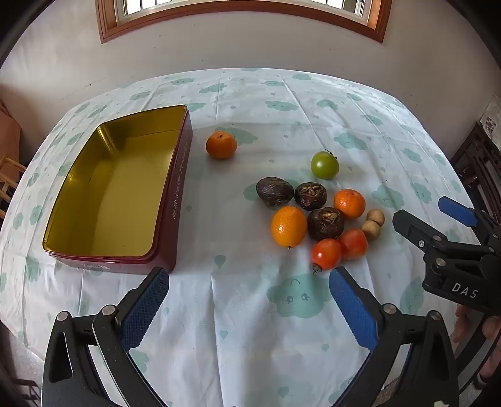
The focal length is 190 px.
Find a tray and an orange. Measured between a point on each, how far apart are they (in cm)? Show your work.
Tray: pixel (113, 218), depth ≈ 20.2 cm
Orange: pixel (289, 225), depth ≈ 17.3 cm
Difference across the image ≈ 20.9 cm
Depth difference = 20.2 − 17.3 = 2.9 cm
Distance = √(difference across the image² + depth difference²) = √(20.9² + 2.9²) = 21.1 cm
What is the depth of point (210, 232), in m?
0.199
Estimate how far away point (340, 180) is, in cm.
24.5
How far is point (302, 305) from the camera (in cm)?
16.4
